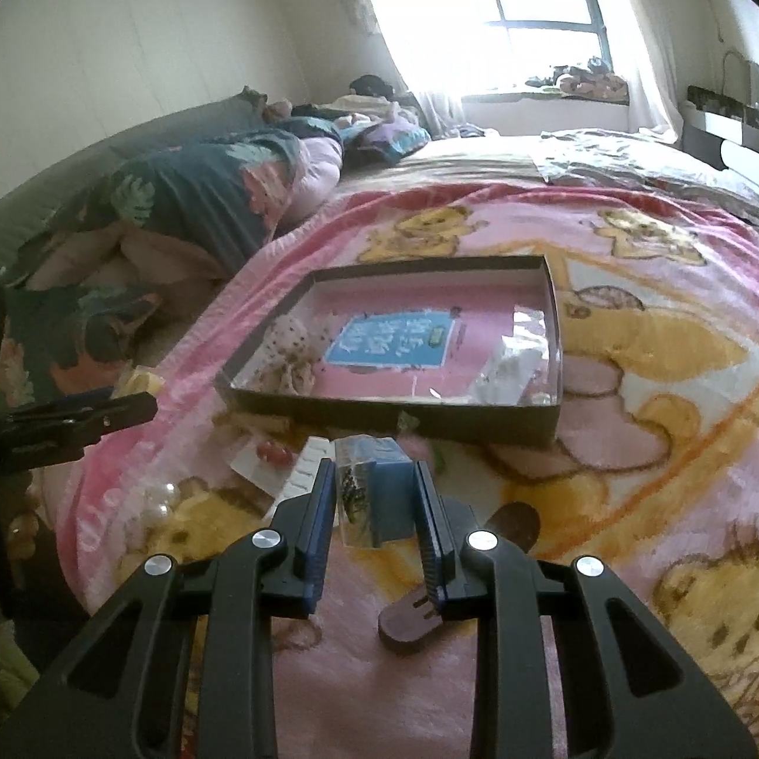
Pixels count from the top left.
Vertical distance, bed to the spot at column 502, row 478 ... 0.0cm.
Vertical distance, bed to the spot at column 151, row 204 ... 21.3cm.
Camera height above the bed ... 21.4cm.
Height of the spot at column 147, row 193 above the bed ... 23.4cm.
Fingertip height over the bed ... 10.3cm.
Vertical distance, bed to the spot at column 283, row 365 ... 2.2cm.
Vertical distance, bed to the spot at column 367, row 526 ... 11.0cm.
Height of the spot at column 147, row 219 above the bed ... 19.4cm.
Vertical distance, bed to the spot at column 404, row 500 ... 11.1cm.
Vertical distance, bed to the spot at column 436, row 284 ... 0.0cm.
